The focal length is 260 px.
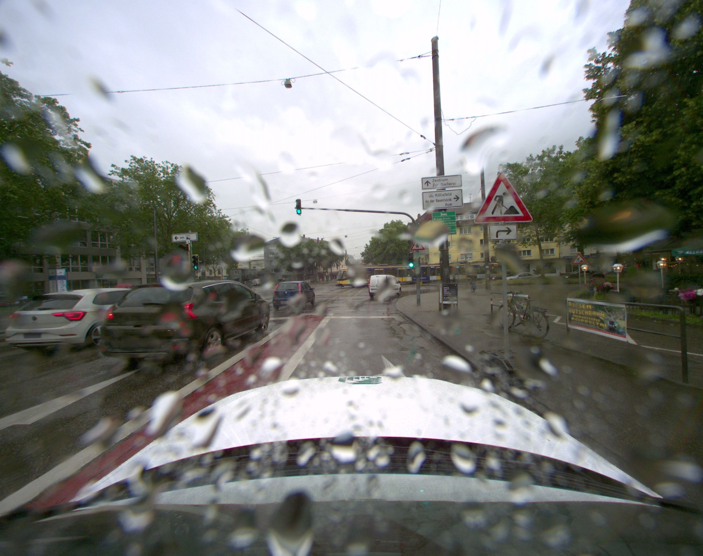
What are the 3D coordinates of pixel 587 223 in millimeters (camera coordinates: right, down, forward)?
(18963, -4290, 21591)

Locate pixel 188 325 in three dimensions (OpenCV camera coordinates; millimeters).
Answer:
(-2925, 841, 4588)

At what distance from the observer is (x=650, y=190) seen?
43.6ft

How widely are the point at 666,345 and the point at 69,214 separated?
50.6 m

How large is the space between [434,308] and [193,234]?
44.9 ft

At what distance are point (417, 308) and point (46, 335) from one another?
40.2 feet

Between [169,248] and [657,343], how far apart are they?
165ft

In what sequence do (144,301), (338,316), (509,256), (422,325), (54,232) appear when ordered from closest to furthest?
(144,301), (422,325), (338,316), (54,232), (509,256)

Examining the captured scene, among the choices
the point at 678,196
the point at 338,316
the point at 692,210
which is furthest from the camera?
the point at 678,196

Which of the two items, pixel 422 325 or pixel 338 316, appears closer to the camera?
pixel 422 325

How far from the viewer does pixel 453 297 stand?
11529 millimetres

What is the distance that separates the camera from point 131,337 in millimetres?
4283

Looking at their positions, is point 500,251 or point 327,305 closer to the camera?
point 327,305

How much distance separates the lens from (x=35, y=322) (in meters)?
5.74

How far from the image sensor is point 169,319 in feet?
14.4

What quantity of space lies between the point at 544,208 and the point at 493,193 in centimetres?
3294

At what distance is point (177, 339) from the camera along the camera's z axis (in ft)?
14.6

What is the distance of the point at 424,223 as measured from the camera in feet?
38.7

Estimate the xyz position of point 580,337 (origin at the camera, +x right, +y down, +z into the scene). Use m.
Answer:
(5.95, 1.60, 7.00)

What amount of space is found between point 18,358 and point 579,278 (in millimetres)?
41646

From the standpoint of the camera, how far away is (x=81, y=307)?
6123 millimetres

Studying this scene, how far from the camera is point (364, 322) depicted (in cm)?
909

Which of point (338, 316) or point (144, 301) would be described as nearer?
point (144, 301)
